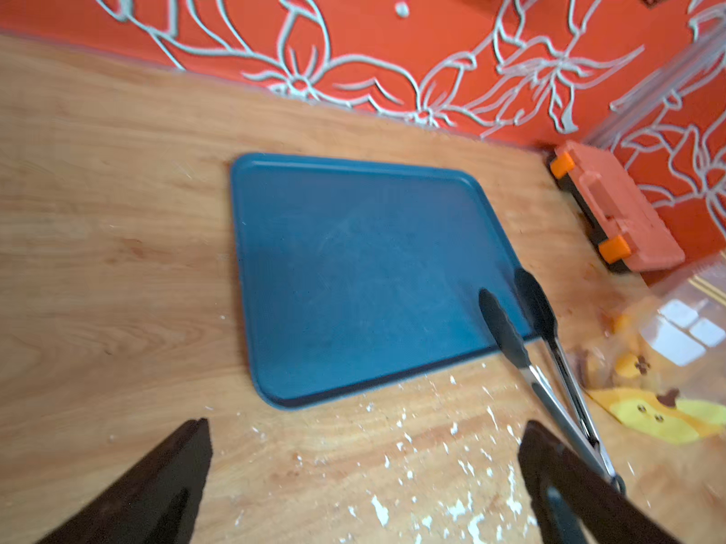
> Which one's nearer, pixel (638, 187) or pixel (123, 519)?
Pixel (123, 519)
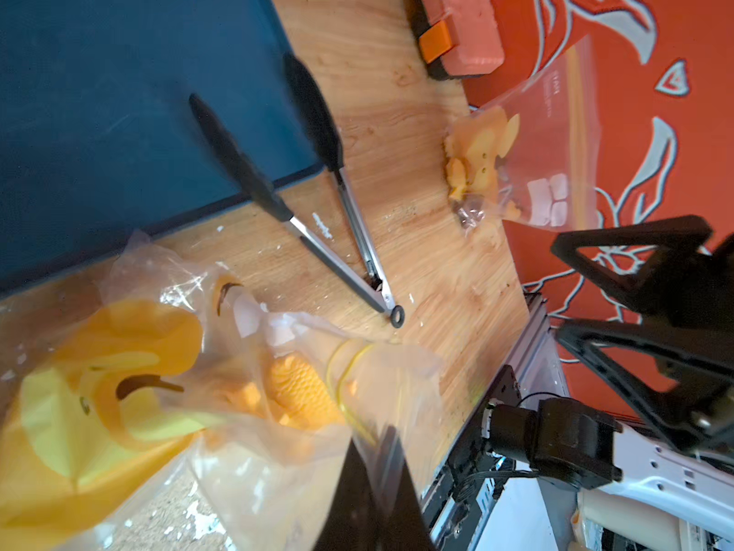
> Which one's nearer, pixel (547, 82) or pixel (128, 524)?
Pixel (128, 524)
